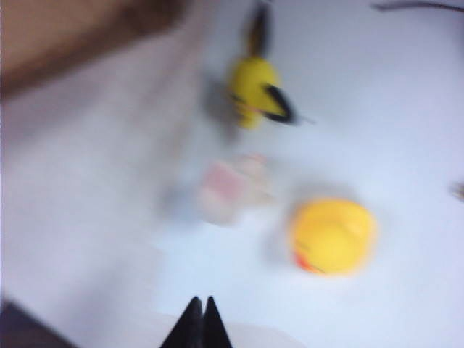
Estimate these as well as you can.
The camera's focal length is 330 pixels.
**Which way to the yellow figurine at pixel (x=332, y=230) from the tool tip, left or right?**
right

**Would the hand remain short of the yellow figurine at pixel (x=332, y=230) following a 160 mm forward move along its axis? (yes/no)**
no

